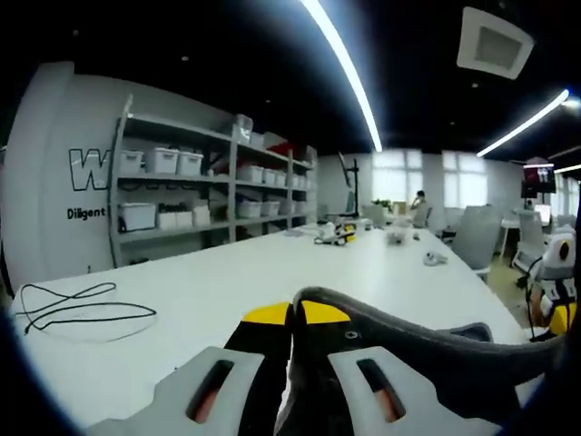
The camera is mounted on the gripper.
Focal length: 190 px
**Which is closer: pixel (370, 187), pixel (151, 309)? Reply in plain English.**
The closer one is pixel (151, 309).

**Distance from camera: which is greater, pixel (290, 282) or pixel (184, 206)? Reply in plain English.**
Pixel (184, 206), by depth.

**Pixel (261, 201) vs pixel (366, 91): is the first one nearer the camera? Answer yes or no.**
No

